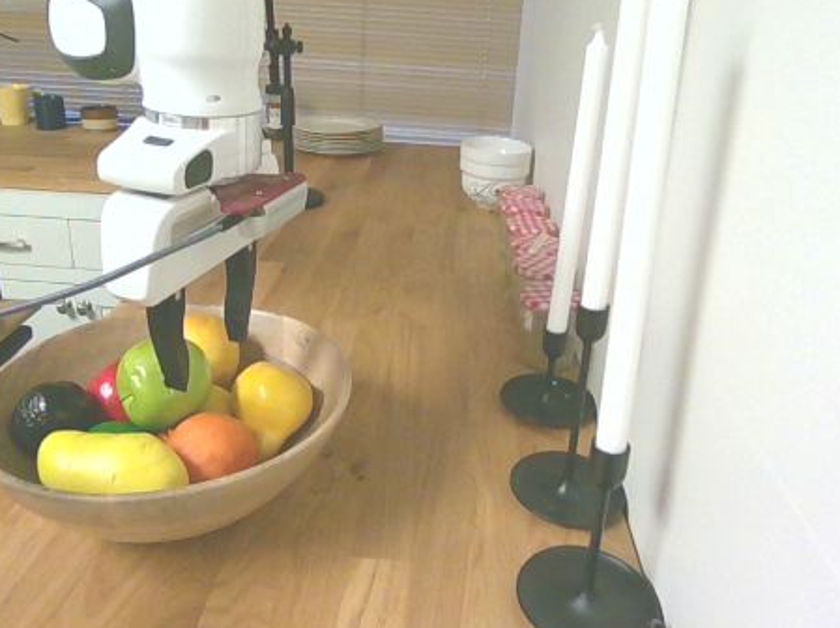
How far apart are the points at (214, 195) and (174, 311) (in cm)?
9.1
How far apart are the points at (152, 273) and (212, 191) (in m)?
0.081
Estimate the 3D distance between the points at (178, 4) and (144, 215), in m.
0.141
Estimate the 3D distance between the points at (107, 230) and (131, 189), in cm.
3.2
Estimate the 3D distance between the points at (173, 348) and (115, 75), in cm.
20.7
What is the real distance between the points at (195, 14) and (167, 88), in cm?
5.7
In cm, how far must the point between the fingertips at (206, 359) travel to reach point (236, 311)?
5.0
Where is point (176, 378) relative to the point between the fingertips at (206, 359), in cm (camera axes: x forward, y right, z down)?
-4.8, -1.1, 0.6
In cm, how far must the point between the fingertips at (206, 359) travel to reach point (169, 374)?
5.0
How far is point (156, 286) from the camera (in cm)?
50.4
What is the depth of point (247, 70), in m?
0.522
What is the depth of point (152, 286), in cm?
49.9
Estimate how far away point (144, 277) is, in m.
0.489
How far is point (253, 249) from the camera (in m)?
0.641
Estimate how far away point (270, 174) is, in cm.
63.0
